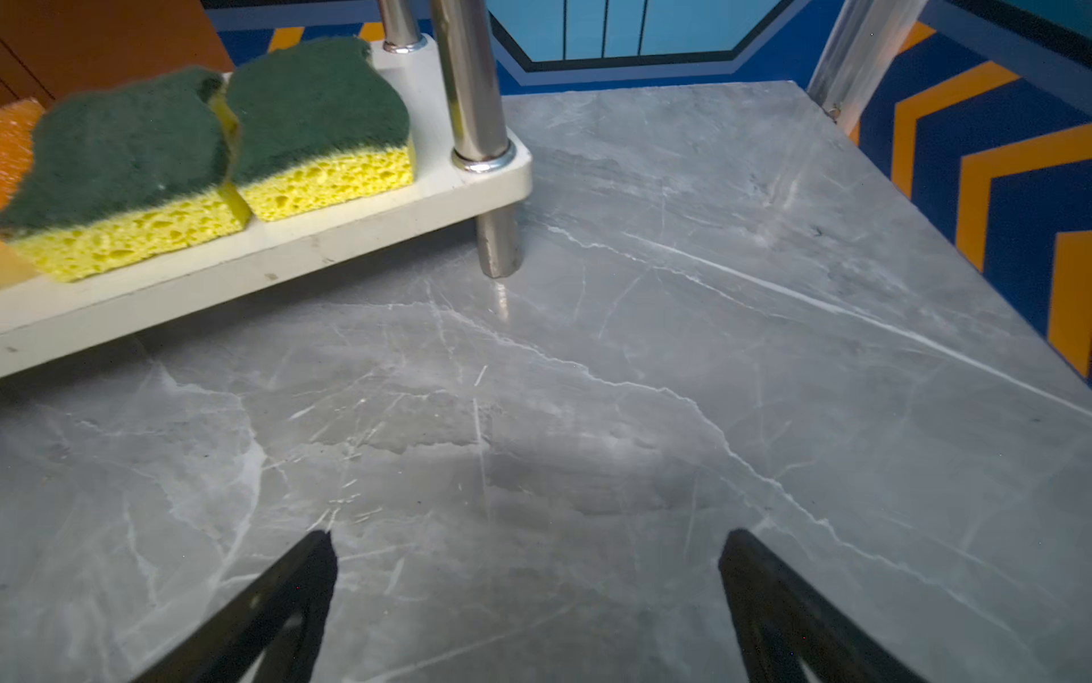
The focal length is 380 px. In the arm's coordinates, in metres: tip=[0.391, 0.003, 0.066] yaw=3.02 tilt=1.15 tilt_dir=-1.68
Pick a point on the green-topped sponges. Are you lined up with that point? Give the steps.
Green-topped sponges: at (314, 101)
Spot straight below the gripper: (543, 589)
Offset right in the image ≈ -0.093 m
Offset up in the image ≈ 0.152 m
Image right, in the arm's axes = (cos(yaw), sin(yaw)) = (cos(3.02), sin(3.02)) = (-0.993, 0.121)
Image up, in the arm's axes = (-sin(yaw), cos(yaw)) = (-0.121, -0.993)
Move = offset right * image right + offset up * image up = -0.093 * (-0.993, 0.121) + 0.152 * (-0.121, -0.993) = (0.074, -0.162) m
Target = tip + move = (0.391, 0.003) + (0.074, -0.162) = (0.465, -0.159) m
Length of the move = sqrt(0.074^2 + (-0.162)^2) = 0.178 m
Lined up (within 0.02 m)? 0.178 >= 0.02, so no
